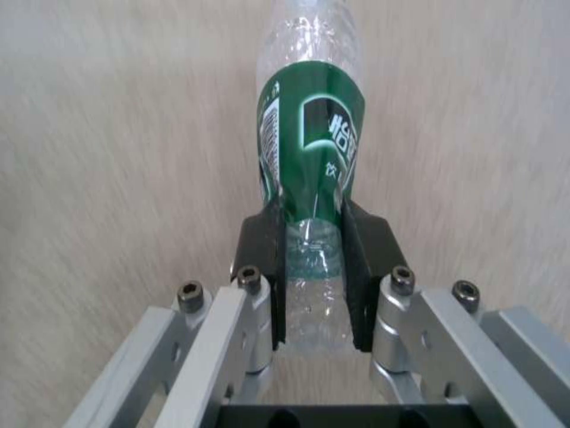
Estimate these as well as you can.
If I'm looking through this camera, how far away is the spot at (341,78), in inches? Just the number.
5.2
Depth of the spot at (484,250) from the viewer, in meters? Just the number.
0.204
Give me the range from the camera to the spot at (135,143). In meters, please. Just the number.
0.214
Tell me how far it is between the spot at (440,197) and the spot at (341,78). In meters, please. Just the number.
0.131
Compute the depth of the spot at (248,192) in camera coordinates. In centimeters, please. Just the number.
20.3
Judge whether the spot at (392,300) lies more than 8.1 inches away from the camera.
no
